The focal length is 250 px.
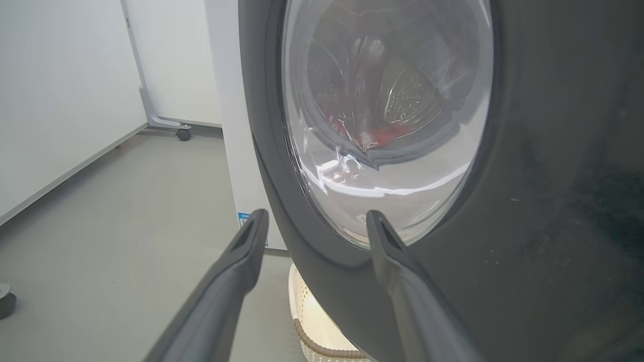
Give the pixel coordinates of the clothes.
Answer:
[382, 136]

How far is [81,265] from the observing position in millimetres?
435

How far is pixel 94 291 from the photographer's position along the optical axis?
1.344 feet

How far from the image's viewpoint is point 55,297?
1.254 feet

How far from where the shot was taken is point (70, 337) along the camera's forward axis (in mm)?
350
